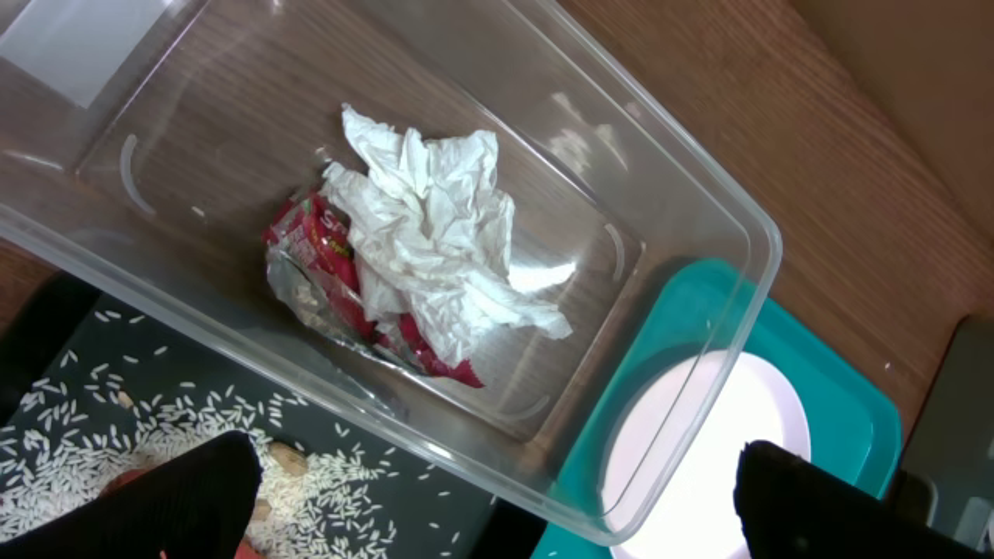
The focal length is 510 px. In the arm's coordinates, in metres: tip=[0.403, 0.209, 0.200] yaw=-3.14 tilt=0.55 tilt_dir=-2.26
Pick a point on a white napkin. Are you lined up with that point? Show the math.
White napkin: at (429, 211)
Spot straight below the gripper: (370, 331)
Gap right in the image ≈ 0.029 m
Gap up in the image ≈ 0.063 m
Image right, in the arm's axes = (cos(yaw), sin(yaw)) = (cos(-3.14), sin(-3.14)) = (-1.000, -0.002)
Image up, in the arm's axes = (-sin(yaw), cos(yaw)) = (0.002, -1.000)
Move = gap right · image right + gap up · image up = 0.029 · (-1.000, -0.002) + 0.063 · (0.002, -1.000) = (-0.029, -0.063) m
Target = tip + move = (0.403, 0.209) + (-0.029, -0.063) = (0.374, 0.146) m
Distance to move = √((-0.029)² + (-0.063)²) = 0.069 m
Lined up (within 0.02 m)? 0.069 ≥ 0.02, so no
